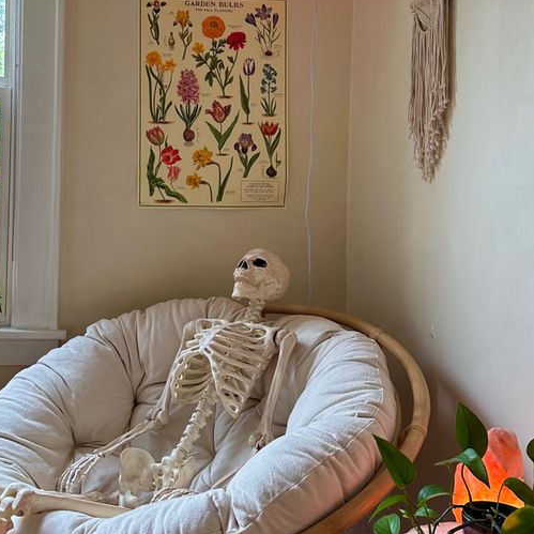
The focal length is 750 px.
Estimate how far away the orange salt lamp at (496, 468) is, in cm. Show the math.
Opposite edges: (511, 432), (457, 522)
Actual span: about 19.5 cm
Apparent span = sqrt((511 - 457)^2 + (522 - 432)^2) = 105 px
Distance from the camera = focal length * actual span / apparent span = 750 * 19.5 / 105 = 139.3 cm
